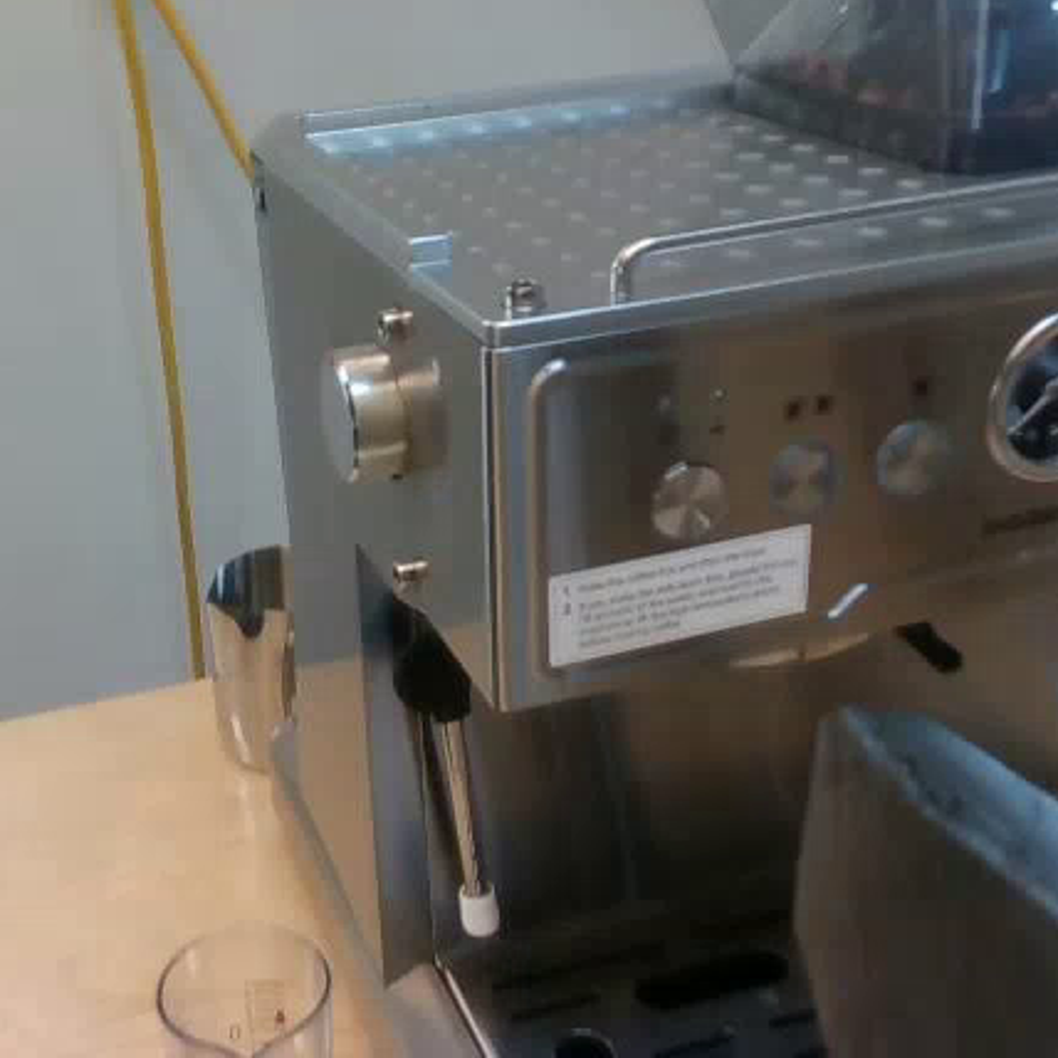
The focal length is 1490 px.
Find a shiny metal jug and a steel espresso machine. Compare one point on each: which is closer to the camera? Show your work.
Shiny metal jug: pixel (248, 656), depth ≈ 72.1 cm
Steel espresso machine: pixel (705, 512), depth ≈ 35.8 cm
Comparison: 35.8 < 72.1
Answer: steel espresso machine
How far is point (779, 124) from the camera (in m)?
0.510
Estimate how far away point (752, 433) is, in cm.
35.4
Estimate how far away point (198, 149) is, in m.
1.183
